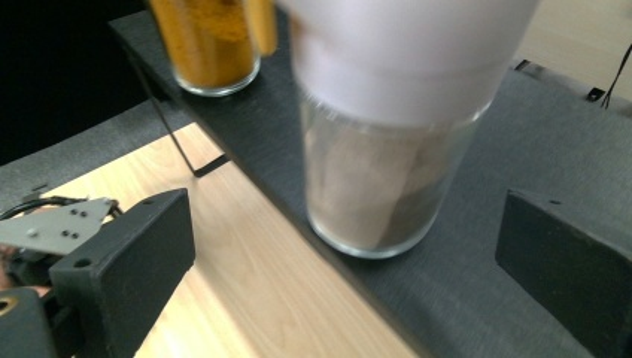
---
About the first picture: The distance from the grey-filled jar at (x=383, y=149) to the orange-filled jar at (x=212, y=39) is 143 mm.
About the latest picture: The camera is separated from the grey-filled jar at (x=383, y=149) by 102 mm.
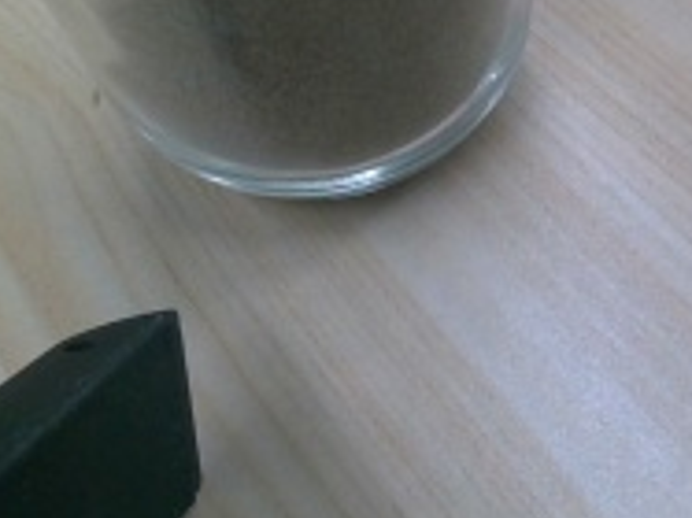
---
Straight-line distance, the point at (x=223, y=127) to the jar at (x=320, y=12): 30 mm.
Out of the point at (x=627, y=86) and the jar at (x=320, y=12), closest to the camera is the jar at (x=320, y=12).
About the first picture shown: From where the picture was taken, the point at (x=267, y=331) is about 319 mm away.
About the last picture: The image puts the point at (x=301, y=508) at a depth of 129 mm.
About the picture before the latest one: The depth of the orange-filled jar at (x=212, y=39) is 192 mm.
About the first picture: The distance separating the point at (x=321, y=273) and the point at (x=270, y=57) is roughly 230 mm.
